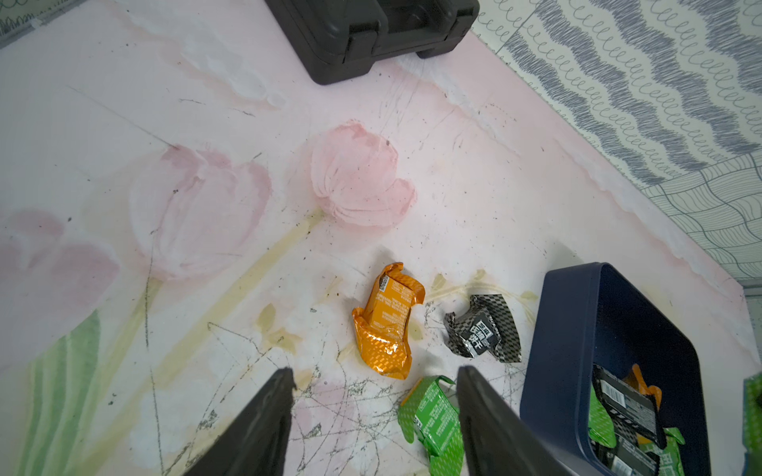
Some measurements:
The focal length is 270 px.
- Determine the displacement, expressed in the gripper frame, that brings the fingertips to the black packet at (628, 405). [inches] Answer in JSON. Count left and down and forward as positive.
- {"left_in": -10.6, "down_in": 7.7, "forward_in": 4.4}
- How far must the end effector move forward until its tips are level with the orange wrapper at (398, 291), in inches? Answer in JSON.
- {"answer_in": 4.6}
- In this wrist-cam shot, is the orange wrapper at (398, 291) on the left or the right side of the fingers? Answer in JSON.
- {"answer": "right"}
